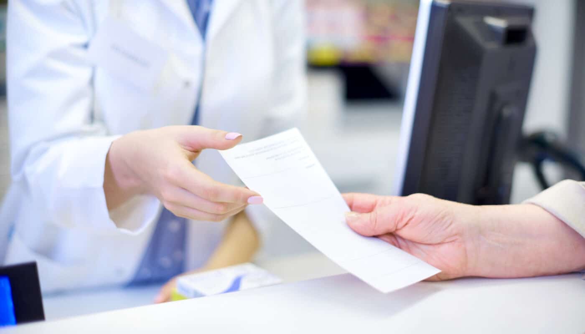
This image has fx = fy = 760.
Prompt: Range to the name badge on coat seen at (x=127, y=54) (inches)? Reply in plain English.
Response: The estimated depth of the name badge on coat seen at (x=127, y=54) from the camera is 32.8 inches.

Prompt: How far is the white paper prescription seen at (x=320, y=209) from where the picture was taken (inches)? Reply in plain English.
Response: In this image, the depth of the white paper prescription seen at (x=320, y=209) is roughly 25.7 inches.

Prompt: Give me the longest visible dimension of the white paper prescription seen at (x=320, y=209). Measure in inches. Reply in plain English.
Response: A ruler laid along the white paper prescription seen at (x=320, y=209) would read about 7.3 inches.

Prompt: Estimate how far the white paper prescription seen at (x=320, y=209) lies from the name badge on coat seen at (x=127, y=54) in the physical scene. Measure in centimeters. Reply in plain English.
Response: The actual distance between the name badge on coat seen at (x=127, y=54) and the white paper prescription seen at (x=320, y=209) is close to 31.7 centimeters.

